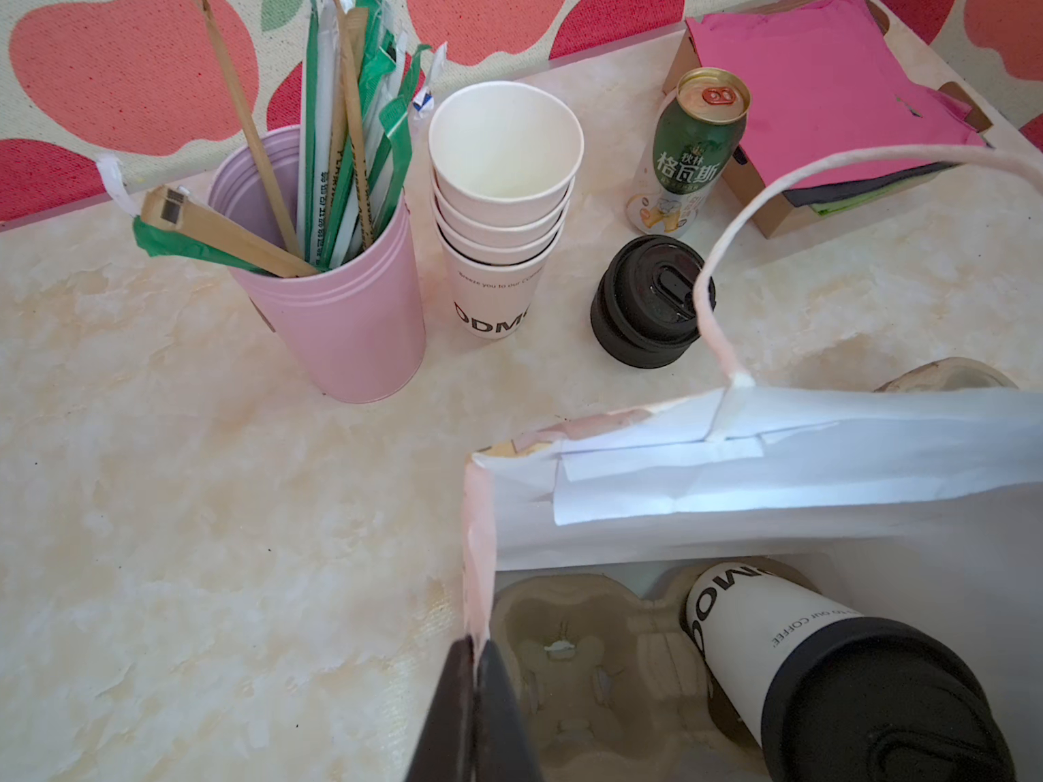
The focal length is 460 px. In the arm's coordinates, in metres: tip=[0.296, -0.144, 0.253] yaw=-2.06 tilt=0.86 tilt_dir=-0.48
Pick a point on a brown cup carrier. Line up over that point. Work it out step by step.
Brown cup carrier: pixel (618, 696)
Going straight down, the gripper lands at: (473, 621)
Offset right in the image ≈ 0.089 m
Offset up in the image ≈ -0.039 m
Image right, in the arm's axes = (cos(yaw), sin(yaw)) = (cos(-2.06), sin(-2.06)) = (-0.470, -0.883)
Image up, in the arm's axes = (-sin(yaw), cos(yaw)) = (0.883, -0.470)
Move = offset right × image right + offset up × image up = 0.089 × (-0.470, -0.883) + (-0.039) × (0.883, -0.470) = (-0.076, -0.060) m
Goal = tip + move = (0.296, -0.144) + (-0.076, -0.060) = (0.220, -0.204) m
Length of the move = √((-0.076)² + (-0.060)²) = 0.097 m
Already lined up (within 0.02 m)? 0.097 ≥ 0.02, so no
